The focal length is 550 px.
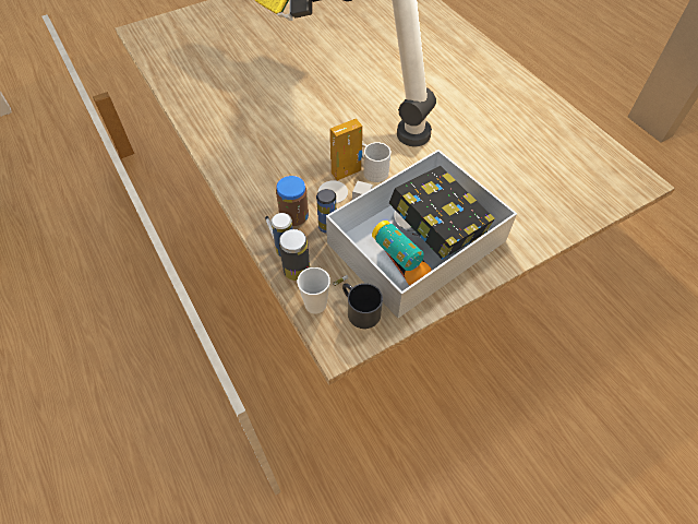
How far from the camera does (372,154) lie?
65.70 inches

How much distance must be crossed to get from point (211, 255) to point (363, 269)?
1.07 m

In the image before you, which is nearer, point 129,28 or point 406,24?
point 406,24

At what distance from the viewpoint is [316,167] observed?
1.70 metres

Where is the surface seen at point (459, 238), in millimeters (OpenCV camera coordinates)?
(274, -58, 1365)

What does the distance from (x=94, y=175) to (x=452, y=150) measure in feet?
5.61

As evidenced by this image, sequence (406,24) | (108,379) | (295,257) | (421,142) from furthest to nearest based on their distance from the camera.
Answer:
(108,379)
(421,142)
(406,24)
(295,257)

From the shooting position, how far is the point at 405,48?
4.976ft

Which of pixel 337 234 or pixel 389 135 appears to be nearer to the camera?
pixel 337 234

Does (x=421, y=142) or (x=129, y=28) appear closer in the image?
(x=421, y=142)

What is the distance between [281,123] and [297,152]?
0.14 m

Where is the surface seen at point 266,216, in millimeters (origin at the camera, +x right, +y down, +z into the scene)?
(-235, -129, 1572)

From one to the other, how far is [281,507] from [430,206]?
1.06m

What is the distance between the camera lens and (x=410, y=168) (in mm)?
1538

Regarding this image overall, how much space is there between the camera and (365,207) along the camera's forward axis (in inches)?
60.09

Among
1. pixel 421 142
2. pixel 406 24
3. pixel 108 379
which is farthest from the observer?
pixel 108 379

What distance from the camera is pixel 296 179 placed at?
149.6cm

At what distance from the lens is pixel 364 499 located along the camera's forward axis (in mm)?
1758

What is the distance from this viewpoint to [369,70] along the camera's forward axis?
1970 mm

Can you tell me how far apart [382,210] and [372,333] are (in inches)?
15.62

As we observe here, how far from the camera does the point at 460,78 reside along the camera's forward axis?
1.95m

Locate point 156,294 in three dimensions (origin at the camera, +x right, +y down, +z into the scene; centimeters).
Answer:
(-76.5, 12.8, 218.8)

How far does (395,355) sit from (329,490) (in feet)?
1.73
